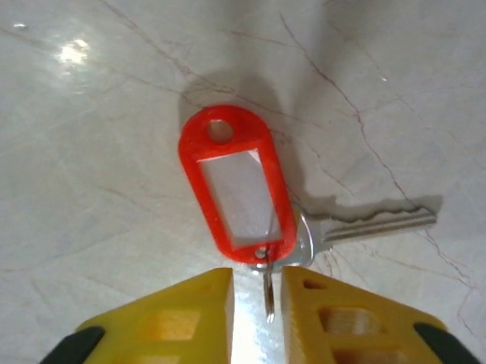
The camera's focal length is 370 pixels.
> left shift needed to align gripper with the key blade seen at (377, 223)? (Y/N)
N
> distance left right from fingers to the bright red oval tag seen at (237, 181)? I need it in inches. Just the number. Positive means left.
0.2
> What lateral correction lines the TCP up with the keys seen at (304, 237)? I need it in inches. Just the number. Positive means left.
-0.5
> Tell me the distance from the camera to the bright red oval tag seen at (237, 181). I need it in inches. Just the number.
3.6
> Work out how far the key blade seen at (377, 223) is from the camera's viewpoint. I need it in inches. Just the number.
3.9
